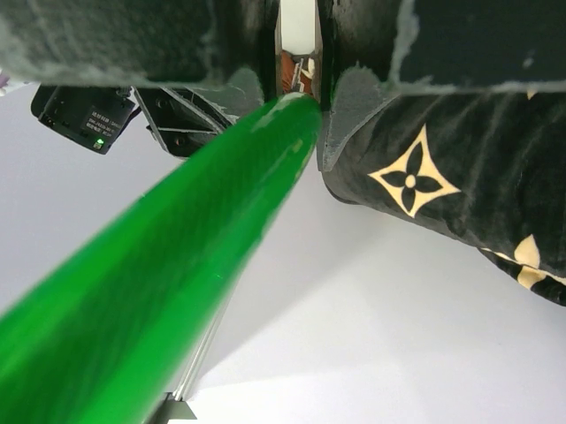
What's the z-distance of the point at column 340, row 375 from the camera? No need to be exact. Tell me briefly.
Roughly 0.79 m.

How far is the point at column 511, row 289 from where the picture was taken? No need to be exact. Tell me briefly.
0.61 m, roughly.

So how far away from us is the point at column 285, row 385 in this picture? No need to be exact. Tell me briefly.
Looks like 0.88 m.

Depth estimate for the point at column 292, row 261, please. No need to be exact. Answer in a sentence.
It's 1.00 m away.

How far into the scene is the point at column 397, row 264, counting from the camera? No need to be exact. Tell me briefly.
Somewhere near 0.78 m.

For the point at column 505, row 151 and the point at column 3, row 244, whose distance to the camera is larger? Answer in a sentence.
The point at column 3, row 244 lies farther out.

